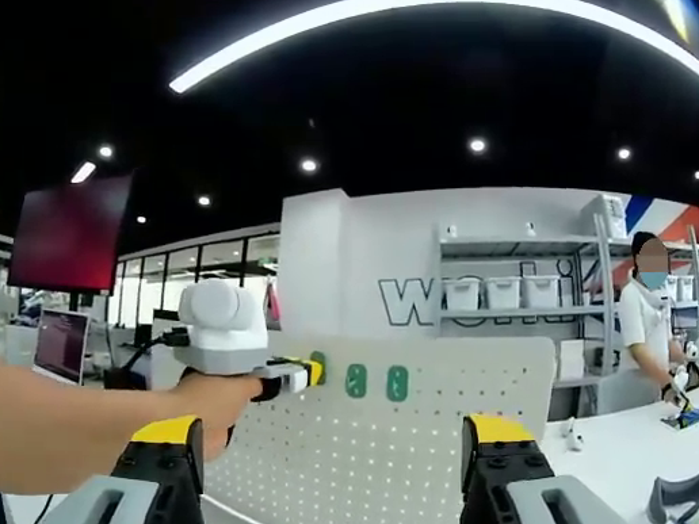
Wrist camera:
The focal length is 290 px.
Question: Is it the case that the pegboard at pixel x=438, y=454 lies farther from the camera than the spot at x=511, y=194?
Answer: no

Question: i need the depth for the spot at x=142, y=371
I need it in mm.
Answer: about 1968mm

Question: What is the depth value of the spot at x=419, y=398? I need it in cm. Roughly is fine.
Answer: about 30cm

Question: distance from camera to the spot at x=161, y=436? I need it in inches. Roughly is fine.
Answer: about 3in

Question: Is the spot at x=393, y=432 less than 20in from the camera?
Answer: yes

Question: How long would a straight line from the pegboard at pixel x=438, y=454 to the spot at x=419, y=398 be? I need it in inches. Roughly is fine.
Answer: about 3in

